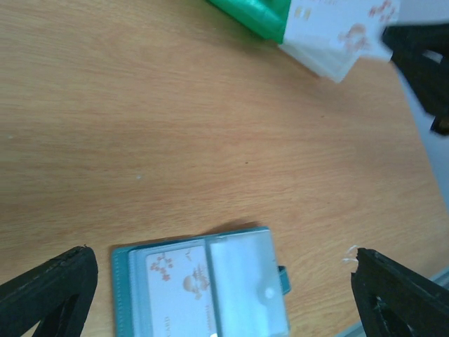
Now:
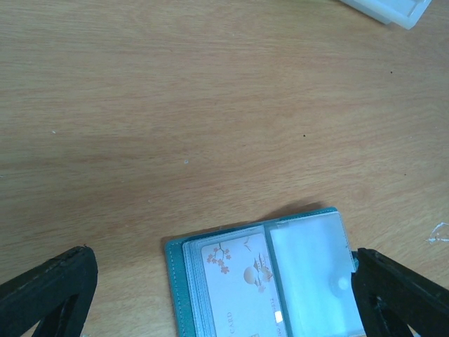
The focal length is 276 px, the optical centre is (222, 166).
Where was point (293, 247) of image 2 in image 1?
[229, 260]
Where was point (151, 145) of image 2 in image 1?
[107, 159]
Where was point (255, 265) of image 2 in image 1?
[194, 274]
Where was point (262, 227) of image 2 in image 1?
[203, 240]
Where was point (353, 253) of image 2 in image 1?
[280, 267]
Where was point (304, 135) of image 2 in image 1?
[247, 162]
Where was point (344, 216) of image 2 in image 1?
[276, 235]
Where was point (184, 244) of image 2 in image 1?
[130, 252]
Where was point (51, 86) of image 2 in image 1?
[13, 93]
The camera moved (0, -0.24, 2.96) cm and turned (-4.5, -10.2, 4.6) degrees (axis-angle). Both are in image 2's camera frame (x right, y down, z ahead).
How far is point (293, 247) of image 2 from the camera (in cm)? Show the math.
In image 1: (229, 260)
Lens distortion: small
Corrected for the turn = (229, 260) rotated by (4.5, 10.2, -4.6) degrees = (285, 235)
Parallax in y = 235 - 247 = -12 px
Pixels from centre = 235 - 166 = 69 px
Depth = (focal length × move down - pixels from centre × move ahead) / parallax = (276 × (-0.24) - 69 × 2.96) / (-12) = (-66.24 - 204.24) / (-12) = -270.48 / (-12) = 22.5 cm
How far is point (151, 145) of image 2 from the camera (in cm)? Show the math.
In image 1: (107, 159)
Lens distortion: small
Corrected for the turn = (107, 159) rotated by (4.5, 10.2, -4.6) degrees = (160, 145)
Parallax in x = 160 - 151 = 9 px, too small to triangulate
Estimated depth ≈ 22.1 cm
